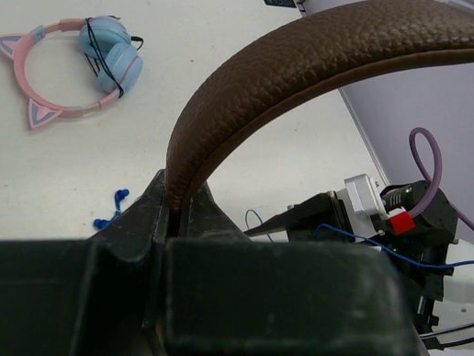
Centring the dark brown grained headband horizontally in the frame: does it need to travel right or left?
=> left
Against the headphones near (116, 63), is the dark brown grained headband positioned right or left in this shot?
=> right
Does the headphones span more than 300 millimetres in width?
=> nope
